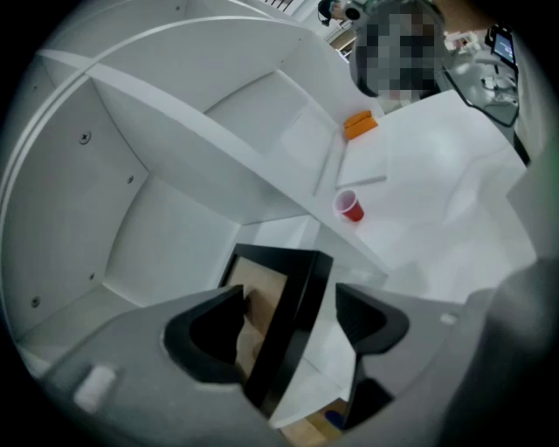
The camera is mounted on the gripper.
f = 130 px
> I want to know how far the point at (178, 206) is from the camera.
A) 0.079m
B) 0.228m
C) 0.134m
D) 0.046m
B)
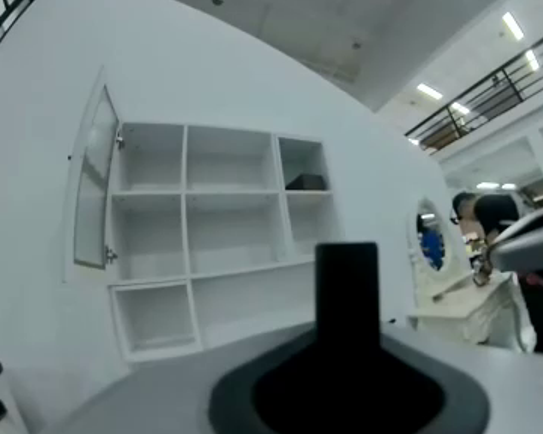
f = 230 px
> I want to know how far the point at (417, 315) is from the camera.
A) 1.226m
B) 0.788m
A)
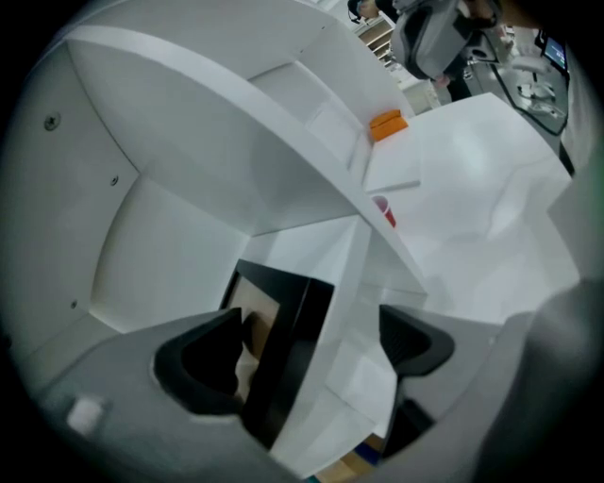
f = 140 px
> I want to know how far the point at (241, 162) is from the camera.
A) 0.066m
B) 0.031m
A)
